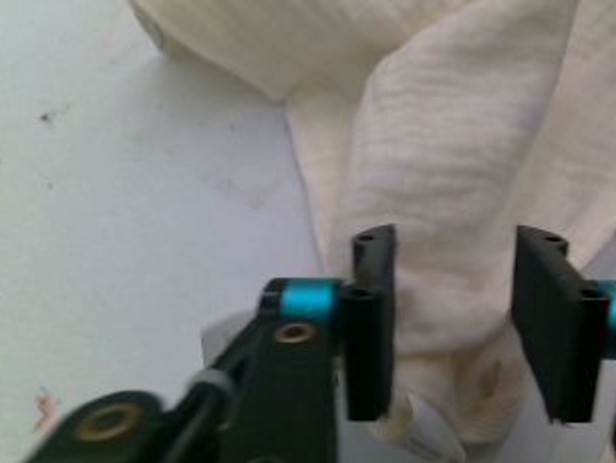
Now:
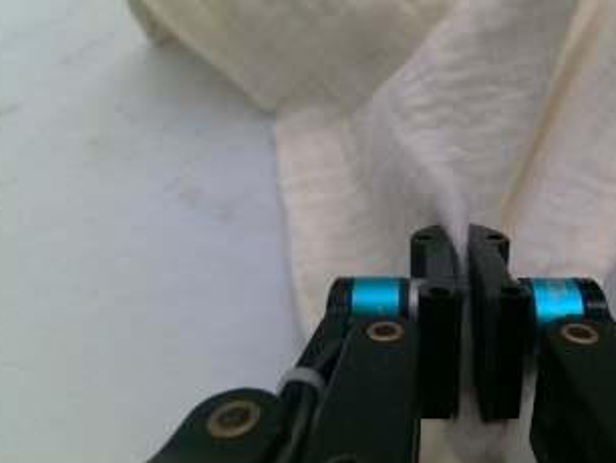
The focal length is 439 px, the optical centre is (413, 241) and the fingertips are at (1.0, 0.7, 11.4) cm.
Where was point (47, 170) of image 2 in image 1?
[98, 163]
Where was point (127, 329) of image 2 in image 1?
[171, 305]
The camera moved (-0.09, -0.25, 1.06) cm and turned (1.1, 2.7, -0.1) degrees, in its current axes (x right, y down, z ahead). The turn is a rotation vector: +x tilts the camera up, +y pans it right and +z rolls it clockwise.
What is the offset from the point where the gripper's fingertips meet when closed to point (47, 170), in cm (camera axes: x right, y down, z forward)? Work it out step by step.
In image 1: (98, 163)
Lens distortion: small
With the camera's turn undone = (98, 163) rotated by (-1.1, -2.7, 0.1) degrees = (67, 168)
Disparity in x = 67 − 47 = 20 px
Pixels from centre = 67 − 413 = -346 px
Depth = (focal length × move right − pixels from centre × move ahead) / disparity = (439 × (-0.09) − (-346) × 1.06) / 20 = (-39.51 − (-366.76)) / 20 = 327.25 / 20 = 16.4 cm
Right of the camera = (x − centre x) × depth / focal length = (47 − 413) × 16.4 / 439 = -13.7 cm
Down from the camera = (y − centre y) × depth / focal length = (170 − 241) × 16.4 / 439 = -2.7 cm
Offset = (right, down, depth) − fingertips = (-13.7, -2.7, 16.4) − (1.0, 0.7, 11.4) = (-14.7, -3.4, 5.0) cm
Between the fingers? no
